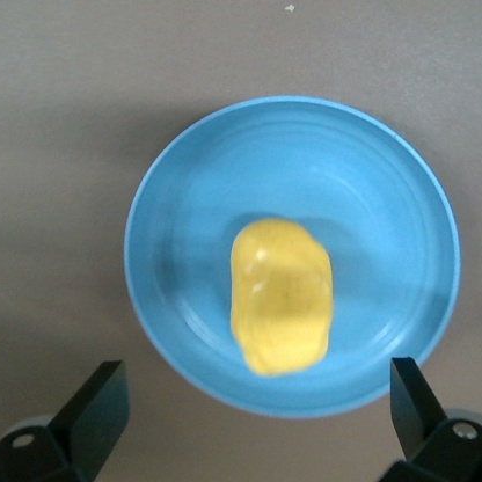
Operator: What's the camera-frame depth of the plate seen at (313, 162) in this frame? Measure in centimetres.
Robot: 26.9
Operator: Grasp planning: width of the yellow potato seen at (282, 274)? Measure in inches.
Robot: 2.2
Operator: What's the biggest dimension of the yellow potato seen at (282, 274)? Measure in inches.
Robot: 3.5
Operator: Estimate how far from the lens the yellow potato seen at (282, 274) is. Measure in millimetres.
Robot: 245
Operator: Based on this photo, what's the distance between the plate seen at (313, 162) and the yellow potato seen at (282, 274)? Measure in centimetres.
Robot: 7.0
